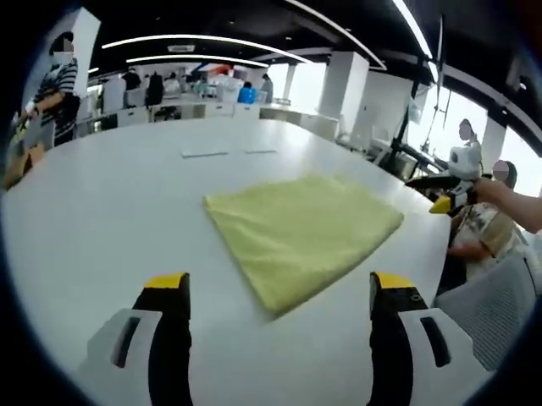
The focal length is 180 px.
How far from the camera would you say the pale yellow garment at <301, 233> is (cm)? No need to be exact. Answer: I'd say 27 cm.
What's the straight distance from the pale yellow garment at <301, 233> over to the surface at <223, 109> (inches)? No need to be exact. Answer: About 90 in.
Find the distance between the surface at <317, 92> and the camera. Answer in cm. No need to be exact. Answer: 442 cm or so.
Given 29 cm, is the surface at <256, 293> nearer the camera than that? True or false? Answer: True.
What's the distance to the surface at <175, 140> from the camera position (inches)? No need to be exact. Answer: That's 20 in.
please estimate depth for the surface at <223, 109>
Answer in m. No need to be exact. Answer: Roughly 2.04 m.
